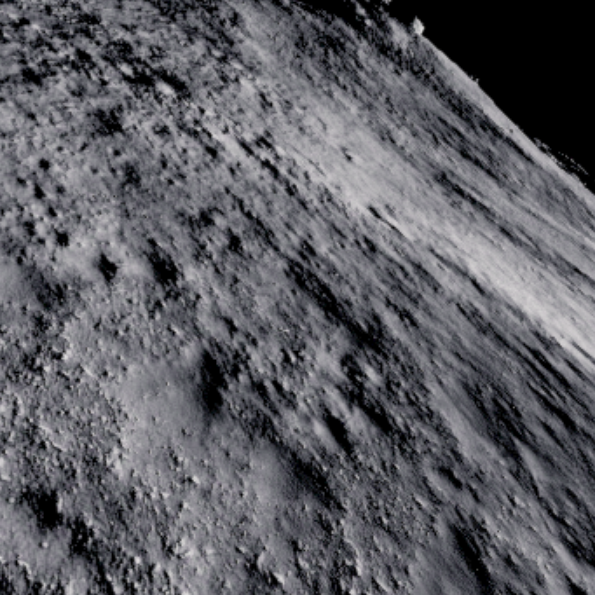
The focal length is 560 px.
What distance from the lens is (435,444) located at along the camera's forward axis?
911cm

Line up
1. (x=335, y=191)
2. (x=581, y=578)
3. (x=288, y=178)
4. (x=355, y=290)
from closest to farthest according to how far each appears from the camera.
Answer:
(x=581, y=578) < (x=355, y=290) < (x=288, y=178) < (x=335, y=191)

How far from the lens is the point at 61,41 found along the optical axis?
17395 millimetres

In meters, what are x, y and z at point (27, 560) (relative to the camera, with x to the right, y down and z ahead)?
(-2.22, 2.15, 4.74)

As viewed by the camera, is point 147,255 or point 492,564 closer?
point 492,564

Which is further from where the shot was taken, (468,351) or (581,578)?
(468,351)

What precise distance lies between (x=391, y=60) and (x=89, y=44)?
53.7m

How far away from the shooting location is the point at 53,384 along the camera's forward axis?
6.19 metres

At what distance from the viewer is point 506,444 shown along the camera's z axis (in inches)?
406

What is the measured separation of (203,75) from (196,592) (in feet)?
75.0

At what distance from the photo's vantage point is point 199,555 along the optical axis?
18.3 feet

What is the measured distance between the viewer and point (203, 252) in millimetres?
10249

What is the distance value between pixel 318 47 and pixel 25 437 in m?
50.6

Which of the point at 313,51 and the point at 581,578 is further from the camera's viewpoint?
the point at 313,51

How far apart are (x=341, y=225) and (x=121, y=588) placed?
12150 mm

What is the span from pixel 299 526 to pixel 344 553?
604mm

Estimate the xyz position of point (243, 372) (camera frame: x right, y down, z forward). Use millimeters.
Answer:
(-761, 1041, 8017)

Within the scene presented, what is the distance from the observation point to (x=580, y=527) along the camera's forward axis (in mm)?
9374

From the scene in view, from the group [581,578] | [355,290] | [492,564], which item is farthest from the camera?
[355,290]

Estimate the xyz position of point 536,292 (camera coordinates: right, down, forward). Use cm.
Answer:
(957, -27, 2225)

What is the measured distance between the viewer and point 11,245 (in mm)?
7564

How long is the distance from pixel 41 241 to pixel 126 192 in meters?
2.96

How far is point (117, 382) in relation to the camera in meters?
6.66
